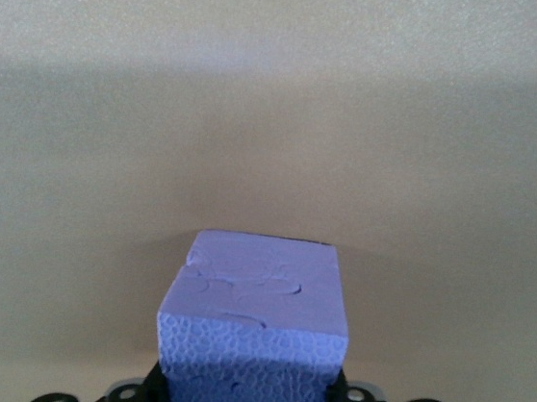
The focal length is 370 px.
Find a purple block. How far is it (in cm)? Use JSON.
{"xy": [251, 323], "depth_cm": 11.0}
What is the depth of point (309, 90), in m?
0.137
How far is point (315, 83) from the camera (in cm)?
13.6
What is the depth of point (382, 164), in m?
0.148
